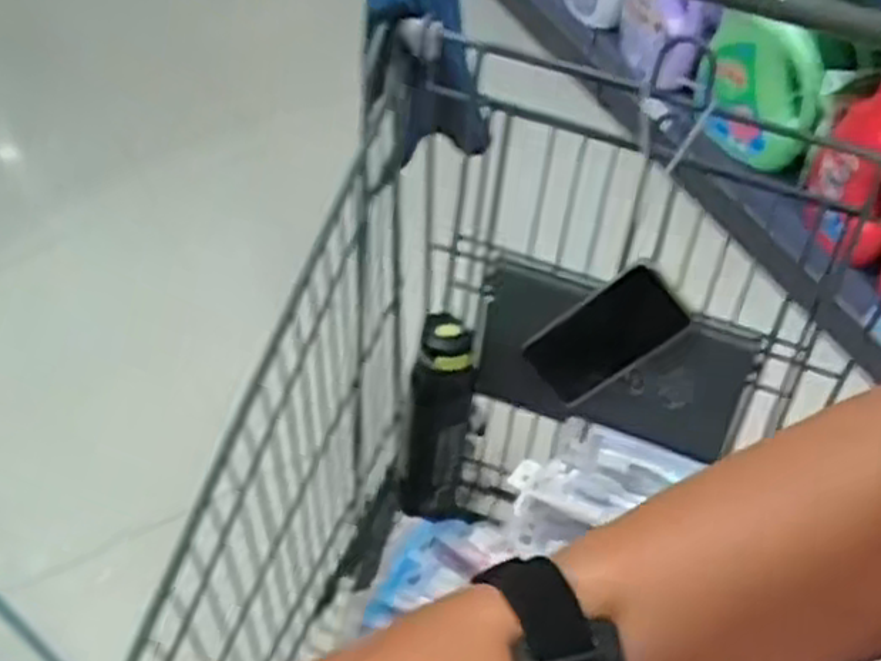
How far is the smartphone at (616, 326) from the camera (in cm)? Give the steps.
Edges: (542, 381), (671, 289)
Physical span across the line of sight ≈ 14.7 cm
Apparent span = sqrt((671 - 542)^2 + (381 - 289)^2) = 158 px
Focal length ≈ 990 px
Distance from the camera = focal length * physical span / apparent span = 990 * 14.7 / 158 = 92.1 cm
